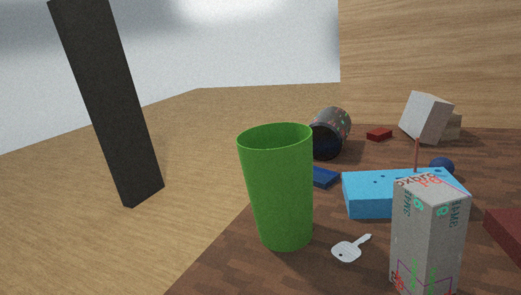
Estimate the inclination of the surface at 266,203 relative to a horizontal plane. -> 86°
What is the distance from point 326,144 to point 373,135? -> 129mm
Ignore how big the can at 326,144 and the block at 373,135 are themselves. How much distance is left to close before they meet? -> 33mm
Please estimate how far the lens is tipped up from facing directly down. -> 68°
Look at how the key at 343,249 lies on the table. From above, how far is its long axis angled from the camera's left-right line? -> 33°
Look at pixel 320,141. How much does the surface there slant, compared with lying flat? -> 90°
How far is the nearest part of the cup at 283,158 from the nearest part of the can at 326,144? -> 160mm
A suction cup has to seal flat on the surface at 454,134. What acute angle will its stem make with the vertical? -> 90°
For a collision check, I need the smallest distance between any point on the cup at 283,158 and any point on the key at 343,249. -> 28mm
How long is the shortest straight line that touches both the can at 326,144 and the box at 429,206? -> 243mm
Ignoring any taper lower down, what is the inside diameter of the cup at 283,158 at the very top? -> 79mm
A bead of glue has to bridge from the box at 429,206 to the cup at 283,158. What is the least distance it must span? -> 83mm
